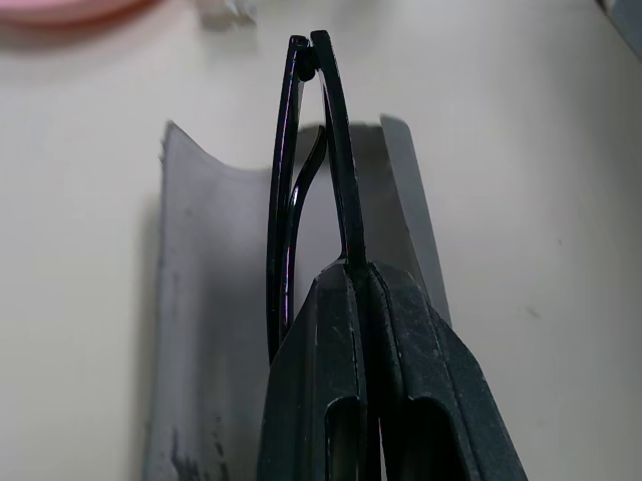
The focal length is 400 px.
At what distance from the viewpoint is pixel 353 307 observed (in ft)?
0.238

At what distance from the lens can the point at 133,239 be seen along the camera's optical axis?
185mm

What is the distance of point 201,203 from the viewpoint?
7.46 inches

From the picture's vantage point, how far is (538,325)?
160mm

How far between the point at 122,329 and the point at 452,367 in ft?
0.491

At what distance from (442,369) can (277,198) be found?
0.215 feet

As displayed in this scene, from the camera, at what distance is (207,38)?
238mm

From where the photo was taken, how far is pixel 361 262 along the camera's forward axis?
88 mm

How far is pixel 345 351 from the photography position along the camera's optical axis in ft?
0.208

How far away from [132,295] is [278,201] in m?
0.100

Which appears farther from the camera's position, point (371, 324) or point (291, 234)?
point (291, 234)

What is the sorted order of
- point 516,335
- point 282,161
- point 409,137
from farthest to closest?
point 409,137 → point 516,335 → point 282,161

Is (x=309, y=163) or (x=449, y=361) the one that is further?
(x=309, y=163)

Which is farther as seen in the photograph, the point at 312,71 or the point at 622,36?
the point at 622,36

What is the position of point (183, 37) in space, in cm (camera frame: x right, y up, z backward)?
(-8.5, 12.2, -24.0)

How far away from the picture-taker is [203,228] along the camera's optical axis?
0.183 meters

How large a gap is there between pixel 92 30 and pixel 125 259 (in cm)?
16.3

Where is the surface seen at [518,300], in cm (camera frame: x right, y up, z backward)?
(8.0, -2.5, -16.4)

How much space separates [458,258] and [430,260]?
1.2 centimetres

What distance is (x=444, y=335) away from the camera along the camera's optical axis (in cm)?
6.8

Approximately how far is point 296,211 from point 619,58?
8.34 inches

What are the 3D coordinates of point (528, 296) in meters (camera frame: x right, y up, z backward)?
(0.085, -0.024, -0.164)

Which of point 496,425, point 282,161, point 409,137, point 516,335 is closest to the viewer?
point 496,425
